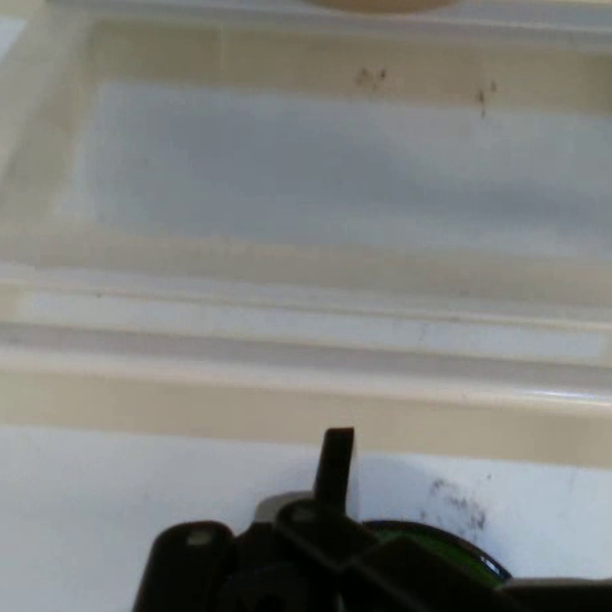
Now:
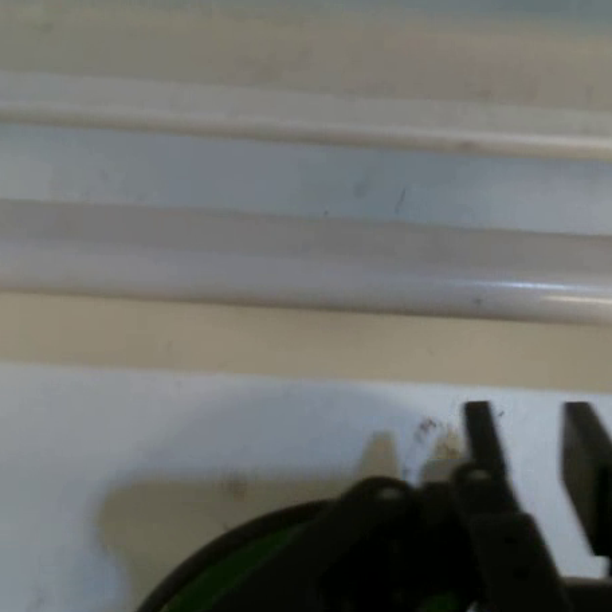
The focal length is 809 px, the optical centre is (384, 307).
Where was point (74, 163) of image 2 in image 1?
[207, 303]
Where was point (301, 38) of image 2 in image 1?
[372, 258]
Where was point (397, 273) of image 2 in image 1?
[420, 380]
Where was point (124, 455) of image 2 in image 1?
[235, 499]
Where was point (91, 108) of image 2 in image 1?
[271, 296]
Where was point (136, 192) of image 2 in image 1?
[246, 323]
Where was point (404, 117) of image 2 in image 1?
[425, 301]
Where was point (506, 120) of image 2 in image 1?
[477, 303]
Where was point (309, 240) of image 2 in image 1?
[371, 361]
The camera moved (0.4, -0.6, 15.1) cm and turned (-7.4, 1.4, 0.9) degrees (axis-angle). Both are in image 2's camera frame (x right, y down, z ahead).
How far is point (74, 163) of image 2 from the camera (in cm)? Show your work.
In image 1: (207, 303)
Lens distortion: small
Corrected for the turn = (207, 303) rotated by (7.4, -1.4, -0.9) degrees = (184, 201)
Parallax in x = 184 - 74 = 110 px
Pixels from centre = 184 - 384 = -200 px
Depth = (focal length * move right - pixels from centre * move ahead) / parallax = (809 * 0.4 - (-200) * 15.1) / 110 = (323.6 - (-3020)) / 110 = 3343.6 / 110 = 30.4 cm
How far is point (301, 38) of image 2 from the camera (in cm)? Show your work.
In image 1: (372, 258)
Lens distortion: small
Corrected for the turn = (372, 258) rotated by (7.4, -1.4, -0.9) degrees = (350, 152)
Parallax in y = 152 - 38 = 114 px
Pixels from centre = 152 - 307 = -155 px
Depth = (focal length * move down - pixels from centre * move ahead) / parallax = (809 * (-0.6) - (-155) * 15.1) / 114 = (-485.4 - (-2340.5)) / 114 = 1855.1 / 114 = 16.3 cm
